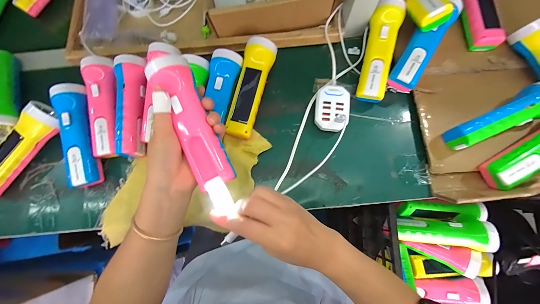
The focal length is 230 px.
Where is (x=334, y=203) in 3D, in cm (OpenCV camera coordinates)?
(10.0, 8.1, 35.6)

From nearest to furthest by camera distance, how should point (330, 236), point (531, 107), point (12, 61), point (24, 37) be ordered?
point (330, 236), point (531, 107), point (12, 61), point (24, 37)

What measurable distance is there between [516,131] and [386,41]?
25.5cm

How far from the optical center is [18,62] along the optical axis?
420mm

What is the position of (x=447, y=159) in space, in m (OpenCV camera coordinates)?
(0.274, 0.012, 0.352)

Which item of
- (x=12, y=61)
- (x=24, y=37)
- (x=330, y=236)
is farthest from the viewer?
(x=24, y=37)

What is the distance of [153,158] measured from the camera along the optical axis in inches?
9.96

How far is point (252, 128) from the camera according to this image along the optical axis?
378 mm

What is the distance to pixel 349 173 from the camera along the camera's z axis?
1.206ft

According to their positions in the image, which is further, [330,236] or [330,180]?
[330,180]

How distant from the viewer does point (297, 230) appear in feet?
0.777

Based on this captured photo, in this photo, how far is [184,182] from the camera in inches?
10.48

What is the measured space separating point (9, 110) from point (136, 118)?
0.246 meters

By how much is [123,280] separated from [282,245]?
208 mm

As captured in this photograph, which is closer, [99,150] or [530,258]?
[99,150]

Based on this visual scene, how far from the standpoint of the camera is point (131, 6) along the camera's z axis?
0.443 m

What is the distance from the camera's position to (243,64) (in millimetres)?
374

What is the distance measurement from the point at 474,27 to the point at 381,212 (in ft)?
1.204

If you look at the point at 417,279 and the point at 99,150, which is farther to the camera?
the point at 417,279

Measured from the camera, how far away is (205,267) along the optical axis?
1.361 ft

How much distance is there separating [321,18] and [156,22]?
0.300m

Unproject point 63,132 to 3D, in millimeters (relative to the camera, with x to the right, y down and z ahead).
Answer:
(-324, -30, 357)

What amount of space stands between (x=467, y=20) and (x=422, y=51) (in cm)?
12.9
